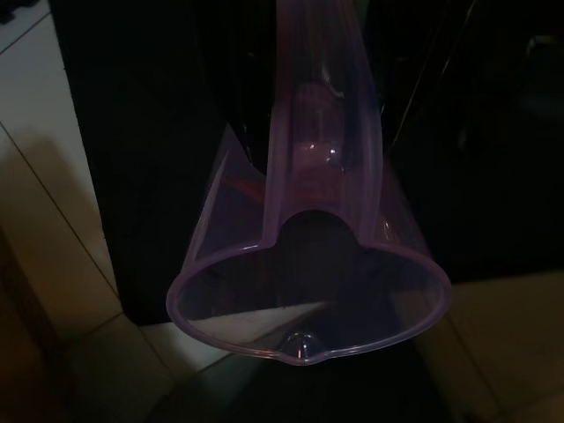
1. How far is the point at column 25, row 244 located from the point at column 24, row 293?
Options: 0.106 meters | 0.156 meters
0.106 meters
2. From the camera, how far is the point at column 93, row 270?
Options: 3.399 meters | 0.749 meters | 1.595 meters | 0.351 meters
0.749 meters
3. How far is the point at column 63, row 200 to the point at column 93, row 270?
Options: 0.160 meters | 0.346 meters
0.160 meters
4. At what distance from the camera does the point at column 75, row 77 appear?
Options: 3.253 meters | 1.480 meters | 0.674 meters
0.674 meters
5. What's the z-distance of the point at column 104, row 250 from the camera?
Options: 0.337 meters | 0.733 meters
0.733 meters
